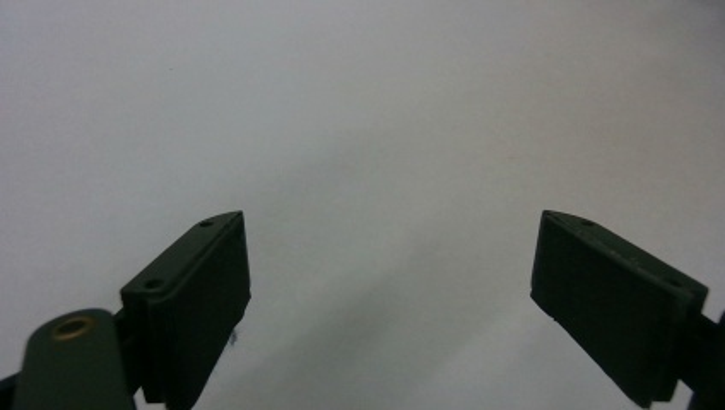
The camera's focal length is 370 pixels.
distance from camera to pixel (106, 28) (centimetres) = 23
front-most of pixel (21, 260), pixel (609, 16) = pixel (21, 260)
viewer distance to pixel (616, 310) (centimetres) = 7
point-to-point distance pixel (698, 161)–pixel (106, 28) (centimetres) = 36
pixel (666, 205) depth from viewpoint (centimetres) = 18
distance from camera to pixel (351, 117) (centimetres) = 20
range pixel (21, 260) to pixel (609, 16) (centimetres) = 37
